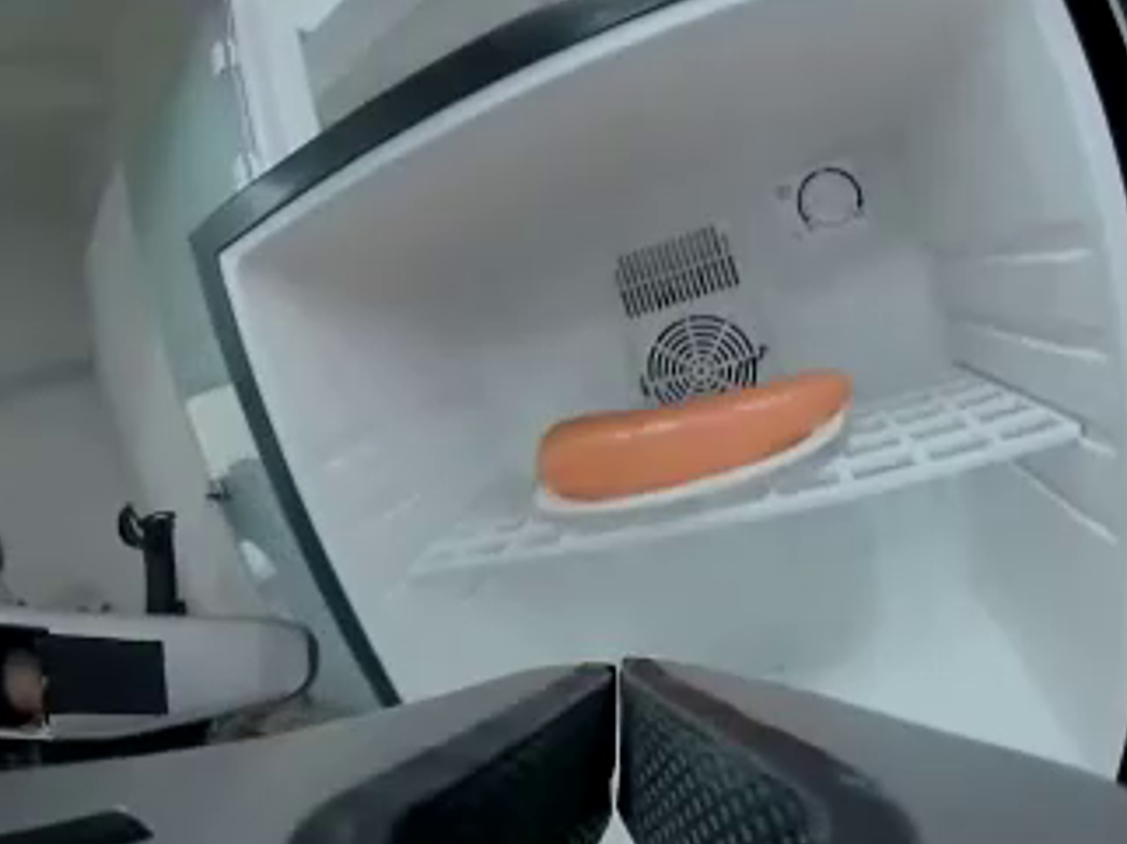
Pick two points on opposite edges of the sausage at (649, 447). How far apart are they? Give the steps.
Real span ~ 16.1 cm
Edges: (539, 469), (841, 410)
Span in the image = sqrt((841 - 539)**2 + (469 - 410)**2) = 308 px
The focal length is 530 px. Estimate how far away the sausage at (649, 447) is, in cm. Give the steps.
Depth = focal length * real span / span in the image = 530 * 16.1 / 308 = 27.7 cm
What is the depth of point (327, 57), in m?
1.174
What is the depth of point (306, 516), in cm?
24.9
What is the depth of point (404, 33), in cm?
112.8
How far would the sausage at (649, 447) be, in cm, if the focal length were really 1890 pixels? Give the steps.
Depth = focal length * real span / span in the image = 1890 * 16.1 / 308 = 98.8 cm
